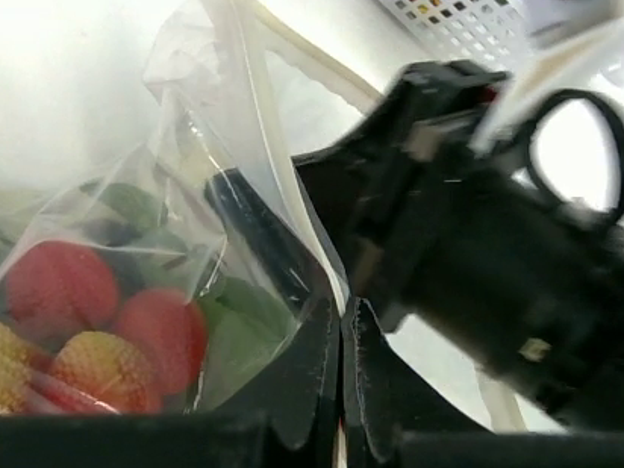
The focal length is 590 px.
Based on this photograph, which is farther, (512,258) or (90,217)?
(90,217)

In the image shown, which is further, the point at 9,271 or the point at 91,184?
the point at 91,184

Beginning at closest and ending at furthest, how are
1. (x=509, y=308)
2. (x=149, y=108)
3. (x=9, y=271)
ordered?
(x=509, y=308) < (x=9, y=271) < (x=149, y=108)

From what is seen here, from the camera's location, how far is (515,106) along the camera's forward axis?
6.12 inches

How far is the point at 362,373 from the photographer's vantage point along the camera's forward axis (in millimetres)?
95

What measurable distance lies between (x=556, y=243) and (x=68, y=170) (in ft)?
0.72

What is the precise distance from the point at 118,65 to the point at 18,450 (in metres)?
0.30

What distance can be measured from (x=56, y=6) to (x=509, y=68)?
272mm

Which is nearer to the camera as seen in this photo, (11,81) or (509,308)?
(509,308)

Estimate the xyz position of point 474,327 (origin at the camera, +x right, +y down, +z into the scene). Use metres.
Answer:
(0.048, 0.028, 0.172)

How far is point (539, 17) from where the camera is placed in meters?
0.15

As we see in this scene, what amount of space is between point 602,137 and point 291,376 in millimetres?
515

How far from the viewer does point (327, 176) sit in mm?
198

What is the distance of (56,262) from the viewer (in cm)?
23.7

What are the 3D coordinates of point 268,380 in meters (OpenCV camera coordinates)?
(-0.007, 0.023, 0.094)

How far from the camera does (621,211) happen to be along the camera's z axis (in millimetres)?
168

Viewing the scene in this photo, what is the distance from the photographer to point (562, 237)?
164mm

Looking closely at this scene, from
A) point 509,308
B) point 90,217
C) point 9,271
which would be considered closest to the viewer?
point 509,308

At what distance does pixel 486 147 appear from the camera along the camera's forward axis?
0.16m

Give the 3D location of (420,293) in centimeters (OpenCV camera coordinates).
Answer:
(3.3, 1.8, 17.9)

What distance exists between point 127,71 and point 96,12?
3.3cm

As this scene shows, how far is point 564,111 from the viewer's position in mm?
499

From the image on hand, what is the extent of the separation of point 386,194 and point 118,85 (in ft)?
0.61
